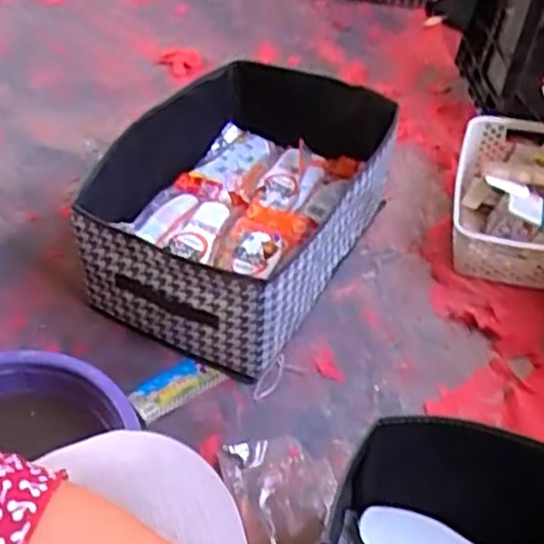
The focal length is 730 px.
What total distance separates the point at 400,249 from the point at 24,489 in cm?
91.5

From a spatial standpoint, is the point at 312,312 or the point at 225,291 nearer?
the point at 225,291

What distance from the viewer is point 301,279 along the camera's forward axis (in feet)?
2.933

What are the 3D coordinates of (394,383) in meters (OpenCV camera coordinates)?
(0.162, 0.148, 0.966)

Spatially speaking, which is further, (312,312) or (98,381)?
(312,312)

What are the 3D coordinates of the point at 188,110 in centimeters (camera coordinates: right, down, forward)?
(-12.7, -24.4, 110.7)

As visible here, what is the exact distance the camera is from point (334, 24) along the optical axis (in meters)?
1.649

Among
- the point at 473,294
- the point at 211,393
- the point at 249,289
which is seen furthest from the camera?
the point at 473,294

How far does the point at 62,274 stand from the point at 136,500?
2.689 ft

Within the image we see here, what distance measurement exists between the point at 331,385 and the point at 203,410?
17.2 cm

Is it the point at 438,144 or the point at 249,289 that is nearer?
the point at 249,289

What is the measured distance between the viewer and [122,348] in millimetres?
1024

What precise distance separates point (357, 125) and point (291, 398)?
17.52 inches

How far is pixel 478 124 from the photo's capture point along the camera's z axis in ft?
3.946

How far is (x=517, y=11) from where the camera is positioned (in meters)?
1.186

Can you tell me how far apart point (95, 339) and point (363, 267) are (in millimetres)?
410

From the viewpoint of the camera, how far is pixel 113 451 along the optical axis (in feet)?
1.161

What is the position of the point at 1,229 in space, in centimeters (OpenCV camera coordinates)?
(-44.4, -7.0, 117.9)

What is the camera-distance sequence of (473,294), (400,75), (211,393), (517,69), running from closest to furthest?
(211,393) < (473,294) < (517,69) < (400,75)

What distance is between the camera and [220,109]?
1.134m

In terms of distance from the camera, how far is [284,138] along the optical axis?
1234 mm

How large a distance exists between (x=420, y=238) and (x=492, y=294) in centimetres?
14.8

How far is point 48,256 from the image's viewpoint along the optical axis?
1115 mm
